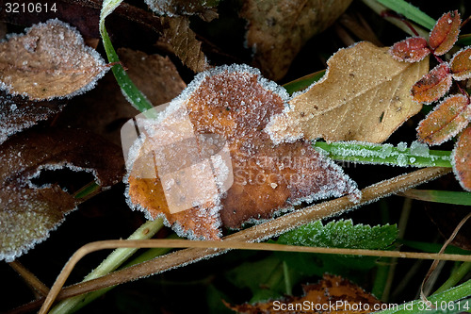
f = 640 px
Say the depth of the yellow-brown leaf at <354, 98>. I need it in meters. roughly 0.146 meters
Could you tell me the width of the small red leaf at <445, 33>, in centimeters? roughly 0.6 centimeters
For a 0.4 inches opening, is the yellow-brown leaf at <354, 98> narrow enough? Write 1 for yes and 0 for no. 0
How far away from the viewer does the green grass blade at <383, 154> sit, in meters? roughly 0.145 meters
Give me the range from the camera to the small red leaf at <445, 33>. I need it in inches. roughly 5.9 inches
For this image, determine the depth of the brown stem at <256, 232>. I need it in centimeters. roughly 14.6 centimeters
